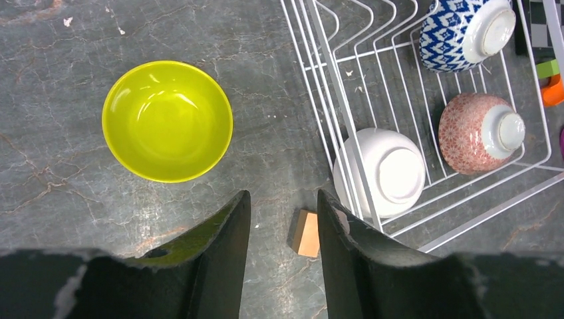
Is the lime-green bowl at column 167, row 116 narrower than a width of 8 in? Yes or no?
yes
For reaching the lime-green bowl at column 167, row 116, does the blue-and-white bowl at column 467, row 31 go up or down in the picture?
down
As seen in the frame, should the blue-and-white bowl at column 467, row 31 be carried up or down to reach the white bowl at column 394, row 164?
down
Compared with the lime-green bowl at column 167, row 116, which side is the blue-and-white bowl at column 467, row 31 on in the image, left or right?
right
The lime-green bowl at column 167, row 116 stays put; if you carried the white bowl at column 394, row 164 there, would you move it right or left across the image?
left
